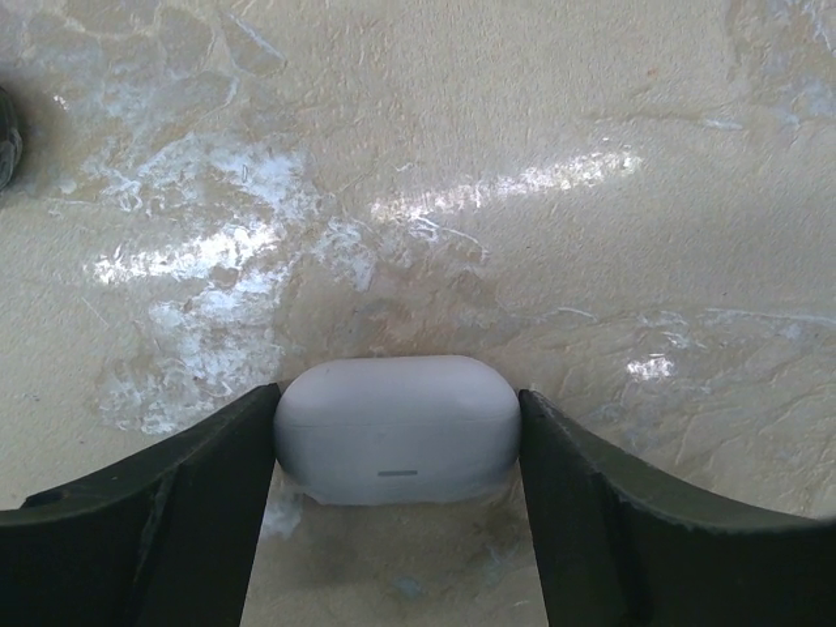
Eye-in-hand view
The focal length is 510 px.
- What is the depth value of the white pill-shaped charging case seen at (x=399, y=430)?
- 4.9 in
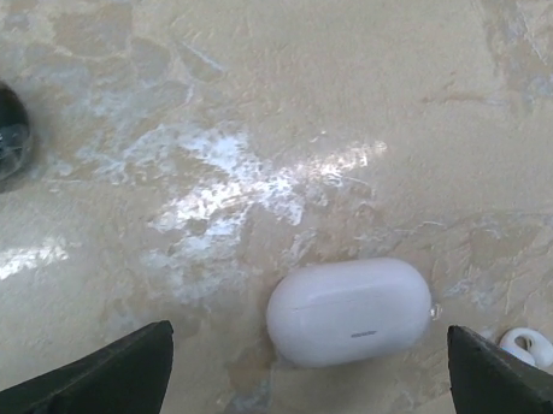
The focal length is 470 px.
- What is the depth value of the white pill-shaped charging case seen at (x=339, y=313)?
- 6.9 in
